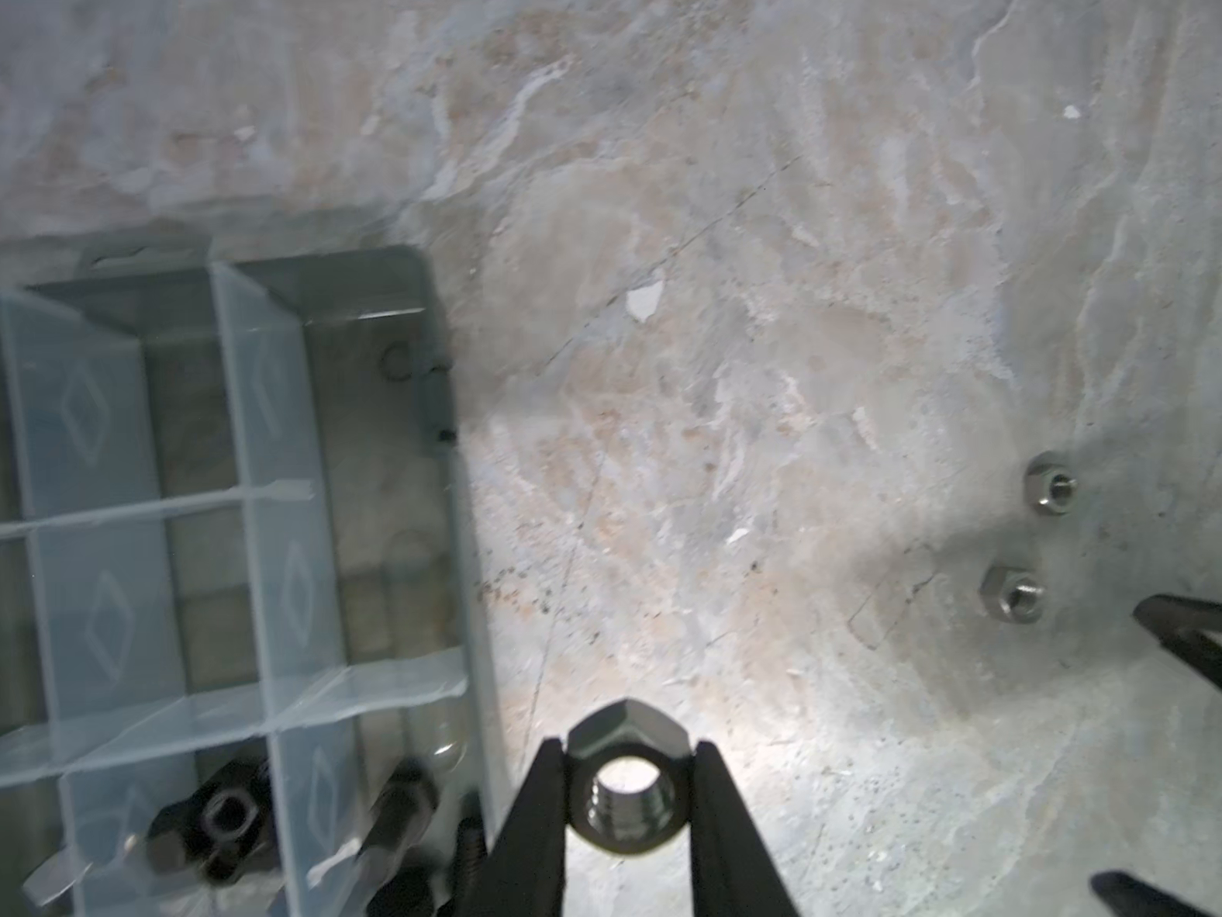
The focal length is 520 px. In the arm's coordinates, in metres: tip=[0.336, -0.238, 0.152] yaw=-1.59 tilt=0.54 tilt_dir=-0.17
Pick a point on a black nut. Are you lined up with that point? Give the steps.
Black nut: pixel (226, 816)
Going straight down, the gripper lands at: (617, 765)
Gap right in the image ≈ -0.142 m
Gap up in the image ≈ -0.069 m
Image right, in the arm's axes = (cos(yaw), sin(yaw)) = (cos(-1.59), sin(-1.59)) = (-0.019, -1.000)
Image up, in the arm's axes = (-sin(yaw), cos(yaw)) = (1.000, -0.019)
Move = gap right × image right + gap up × image up = -0.142 × (-0.019, -1.000) + (-0.069) × (1.000, -0.019) = (-0.066, 0.143) m
Goal = tip + move = (0.336, -0.238) + (-0.066, 0.143) = (0.270, -0.095) m
Distance to move = √((-0.066)² + 0.143²) = 0.157 m
Lined up (within 0.02 m)? 0.157 ≥ 0.02, so no
